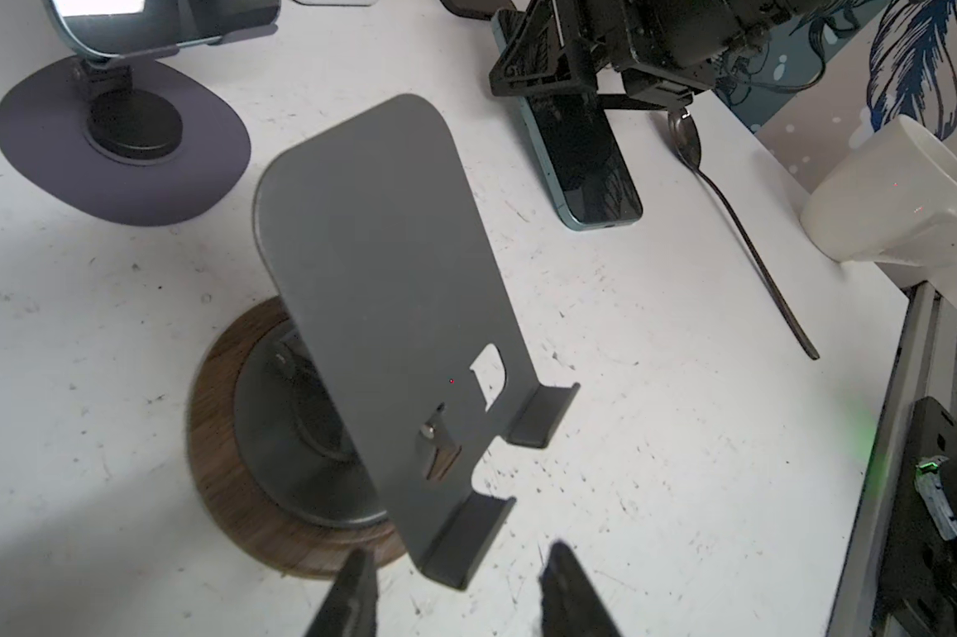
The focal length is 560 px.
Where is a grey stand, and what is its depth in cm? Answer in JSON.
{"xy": [370, 225], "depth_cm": 12.8}
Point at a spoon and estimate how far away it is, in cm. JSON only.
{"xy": [684, 129], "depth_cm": 45.4}
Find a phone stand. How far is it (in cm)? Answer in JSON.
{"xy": [122, 135], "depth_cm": 21.1}
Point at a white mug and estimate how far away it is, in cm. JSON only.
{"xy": [887, 205], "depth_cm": 43.6}
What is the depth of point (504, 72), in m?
0.348
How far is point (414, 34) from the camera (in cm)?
36.7
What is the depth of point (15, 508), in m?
0.143
